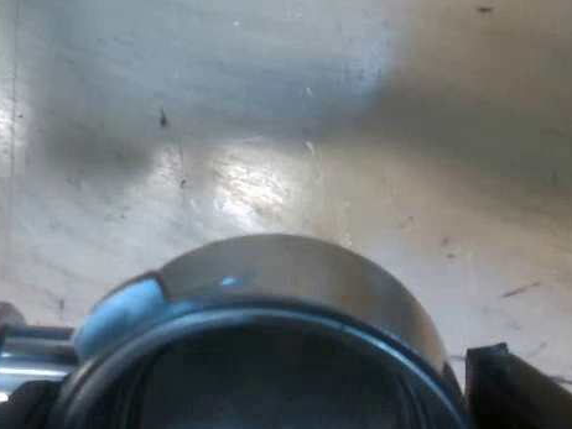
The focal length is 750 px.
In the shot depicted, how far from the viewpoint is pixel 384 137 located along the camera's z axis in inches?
9.18

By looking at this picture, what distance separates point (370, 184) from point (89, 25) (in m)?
0.103

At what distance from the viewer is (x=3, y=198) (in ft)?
0.880

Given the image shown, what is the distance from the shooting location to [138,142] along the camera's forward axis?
0.251 m

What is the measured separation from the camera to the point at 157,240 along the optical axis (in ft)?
0.850

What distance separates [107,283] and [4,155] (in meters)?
0.057

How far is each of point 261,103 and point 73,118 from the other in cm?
6.6

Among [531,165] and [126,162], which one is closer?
[531,165]

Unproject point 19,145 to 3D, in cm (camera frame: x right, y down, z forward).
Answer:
(-9.3, -2.4, 26.1)

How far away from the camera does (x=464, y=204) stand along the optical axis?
0.764 feet

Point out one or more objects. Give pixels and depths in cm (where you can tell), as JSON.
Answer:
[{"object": "metal basket", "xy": [268, 273]}, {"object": "pale wooden table", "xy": [343, 101], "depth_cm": 23.3}]

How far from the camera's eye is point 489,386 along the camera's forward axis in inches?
3.97

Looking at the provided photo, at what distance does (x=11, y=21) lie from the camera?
250mm

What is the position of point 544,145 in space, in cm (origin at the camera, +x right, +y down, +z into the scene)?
(7.4, -2.0, 22.4)

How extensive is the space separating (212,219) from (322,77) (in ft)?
0.195

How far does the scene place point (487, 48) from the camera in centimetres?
22.1

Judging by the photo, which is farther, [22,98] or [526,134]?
[22,98]
